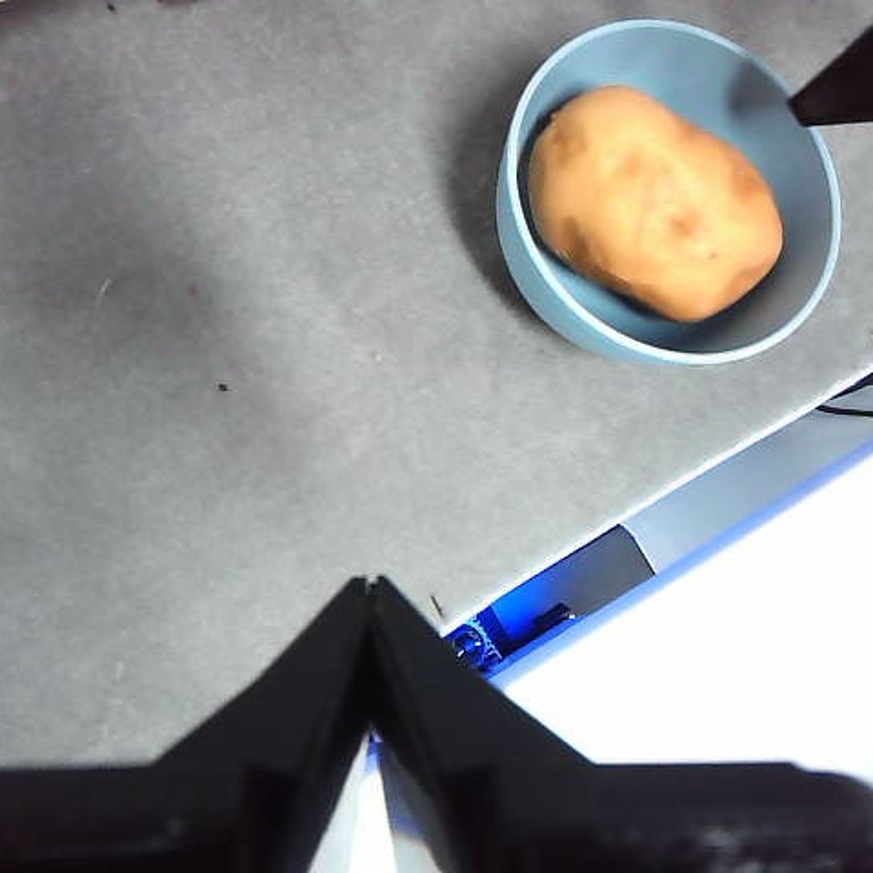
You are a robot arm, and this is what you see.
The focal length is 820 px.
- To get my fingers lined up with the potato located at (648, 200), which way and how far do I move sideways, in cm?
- Right 8.8cm.
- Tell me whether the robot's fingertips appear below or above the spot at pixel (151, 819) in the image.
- Above.
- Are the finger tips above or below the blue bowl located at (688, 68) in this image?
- Below.
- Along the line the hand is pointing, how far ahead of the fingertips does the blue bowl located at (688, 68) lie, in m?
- Roughly 0.210m.
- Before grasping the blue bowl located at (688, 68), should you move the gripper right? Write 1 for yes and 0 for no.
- 1
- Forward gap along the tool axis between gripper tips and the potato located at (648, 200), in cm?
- Roughly 16.7cm.
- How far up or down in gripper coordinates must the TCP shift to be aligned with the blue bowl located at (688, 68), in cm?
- Up 9.0cm.
